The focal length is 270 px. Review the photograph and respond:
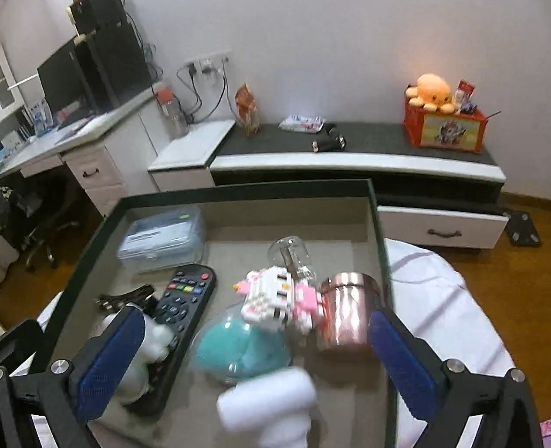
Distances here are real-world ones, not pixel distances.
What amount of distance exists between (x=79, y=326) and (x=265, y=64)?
114.9cm

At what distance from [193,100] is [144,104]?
26.3 centimetres

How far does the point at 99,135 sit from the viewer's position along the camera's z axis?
0.791 m

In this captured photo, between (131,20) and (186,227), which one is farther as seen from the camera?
(131,20)

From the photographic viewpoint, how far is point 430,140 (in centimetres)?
87.9

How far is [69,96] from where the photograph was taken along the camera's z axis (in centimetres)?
105.1

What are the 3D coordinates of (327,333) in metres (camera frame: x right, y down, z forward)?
(0.034, 0.070, 0.161)

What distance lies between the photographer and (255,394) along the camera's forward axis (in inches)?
4.85

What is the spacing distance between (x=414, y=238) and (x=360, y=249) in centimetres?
87.5

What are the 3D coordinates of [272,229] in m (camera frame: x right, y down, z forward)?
(-0.003, 0.006, 0.276)

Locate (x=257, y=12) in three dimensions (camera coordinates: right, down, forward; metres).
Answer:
(-0.054, -0.865, 0.844)

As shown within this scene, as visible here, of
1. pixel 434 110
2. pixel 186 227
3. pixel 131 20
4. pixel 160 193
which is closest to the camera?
pixel 186 227

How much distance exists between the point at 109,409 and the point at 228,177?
36.86 inches

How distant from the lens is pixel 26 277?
1.316 m

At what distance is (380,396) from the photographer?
0.446 feet

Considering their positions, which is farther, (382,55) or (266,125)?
(266,125)

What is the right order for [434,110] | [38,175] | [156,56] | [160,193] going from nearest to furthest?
[160,193], [434,110], [156,56], [38,175]

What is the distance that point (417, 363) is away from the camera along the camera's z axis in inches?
2.71

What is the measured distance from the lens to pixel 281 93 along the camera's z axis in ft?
3.617

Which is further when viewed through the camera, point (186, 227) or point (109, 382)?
point (186, 227)

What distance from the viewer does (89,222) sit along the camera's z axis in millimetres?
1613

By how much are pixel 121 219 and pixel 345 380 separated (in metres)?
0.288

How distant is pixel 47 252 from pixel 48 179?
0.505 m
